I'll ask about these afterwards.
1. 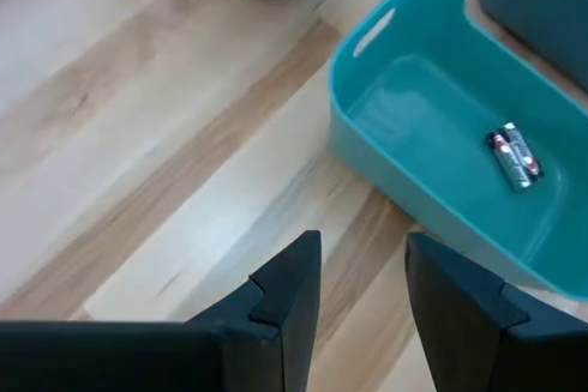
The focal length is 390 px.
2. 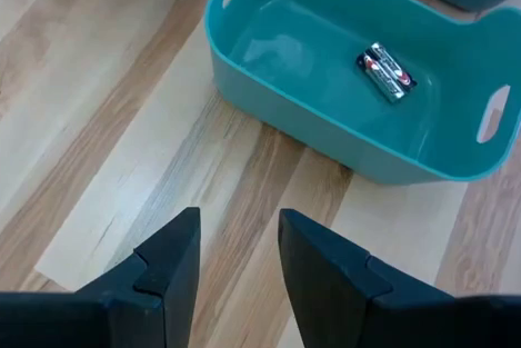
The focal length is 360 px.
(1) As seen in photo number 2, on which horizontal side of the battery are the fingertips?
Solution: left
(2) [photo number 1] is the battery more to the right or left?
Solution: right
